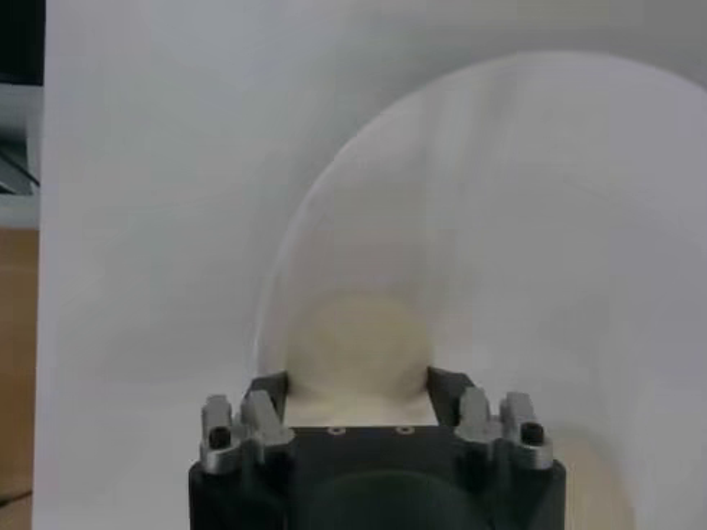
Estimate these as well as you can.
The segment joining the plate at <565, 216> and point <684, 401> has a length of 5.2 inches.
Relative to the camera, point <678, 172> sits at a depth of 10.2 inches.
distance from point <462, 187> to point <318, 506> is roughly 7.0 inches
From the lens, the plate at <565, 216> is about 10.4 inches away.
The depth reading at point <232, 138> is 9.9 inches.
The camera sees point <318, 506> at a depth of 5.0 inches.
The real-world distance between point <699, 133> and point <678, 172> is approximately 0.8 inches.
